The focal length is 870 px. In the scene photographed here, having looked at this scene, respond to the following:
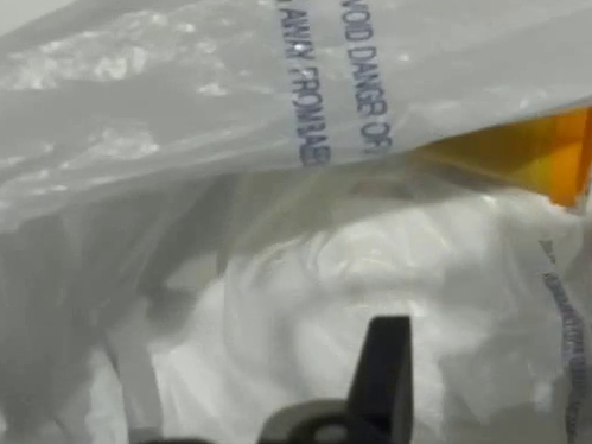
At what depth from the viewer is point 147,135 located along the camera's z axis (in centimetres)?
18.3

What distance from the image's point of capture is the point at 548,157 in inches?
9.42

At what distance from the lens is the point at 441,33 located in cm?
18.0

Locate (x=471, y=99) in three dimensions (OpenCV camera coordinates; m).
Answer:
(0.035, -0.025, 0.174)

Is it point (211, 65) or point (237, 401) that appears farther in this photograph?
point (237, 401)

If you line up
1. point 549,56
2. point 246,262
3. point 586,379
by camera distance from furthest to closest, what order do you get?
1. point 246,262
2. point 586,379
3. point 549,56

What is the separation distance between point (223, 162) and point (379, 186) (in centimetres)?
11.2

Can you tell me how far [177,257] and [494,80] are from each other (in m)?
0.16

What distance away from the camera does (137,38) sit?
18.8 cm

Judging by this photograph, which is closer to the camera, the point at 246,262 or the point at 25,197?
the point at 25,197

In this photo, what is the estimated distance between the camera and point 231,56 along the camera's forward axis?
0.18m

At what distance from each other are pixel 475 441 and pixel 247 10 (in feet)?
0.55

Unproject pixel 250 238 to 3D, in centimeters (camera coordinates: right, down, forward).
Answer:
(-1.4, 0.5, 30.3)

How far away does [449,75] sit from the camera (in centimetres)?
17.7

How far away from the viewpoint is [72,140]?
7.25 inches

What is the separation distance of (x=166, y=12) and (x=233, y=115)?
0.03 meters

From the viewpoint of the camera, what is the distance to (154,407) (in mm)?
321

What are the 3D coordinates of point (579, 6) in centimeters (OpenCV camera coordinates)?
(6.1, -4.7, 18.2)

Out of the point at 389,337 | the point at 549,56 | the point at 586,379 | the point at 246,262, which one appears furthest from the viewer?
the point at 246,262

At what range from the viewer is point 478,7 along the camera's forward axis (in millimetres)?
182

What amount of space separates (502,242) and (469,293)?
0.02 meters

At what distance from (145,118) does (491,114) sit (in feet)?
0.23

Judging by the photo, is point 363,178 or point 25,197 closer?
point 25,197
